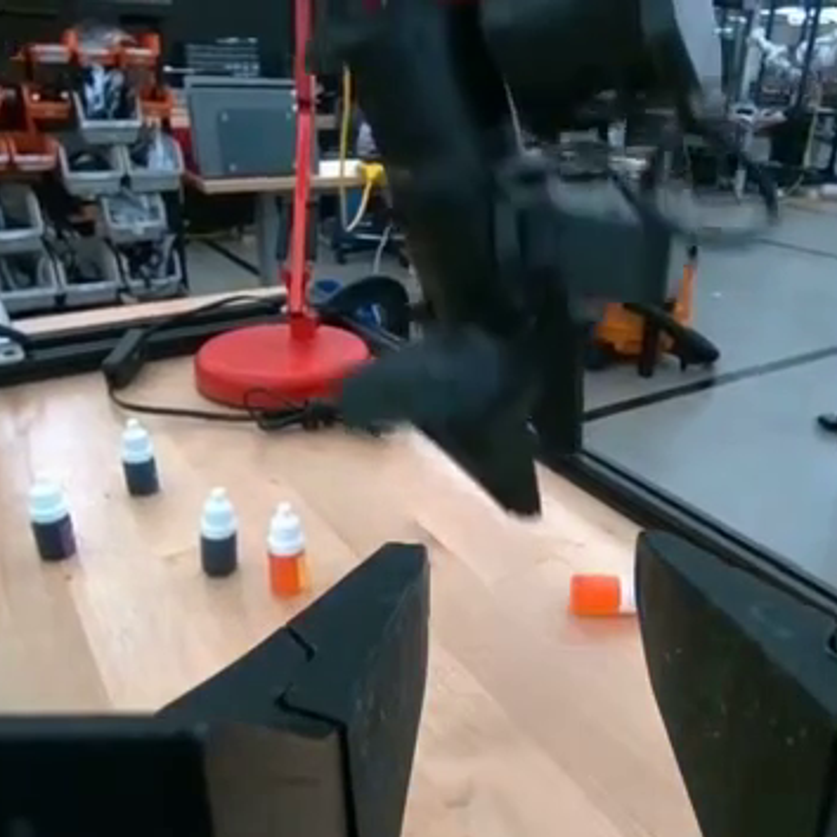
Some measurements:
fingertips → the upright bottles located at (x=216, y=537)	321 mm
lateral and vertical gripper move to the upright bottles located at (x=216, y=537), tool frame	left: 138 mm, down: 136 mm
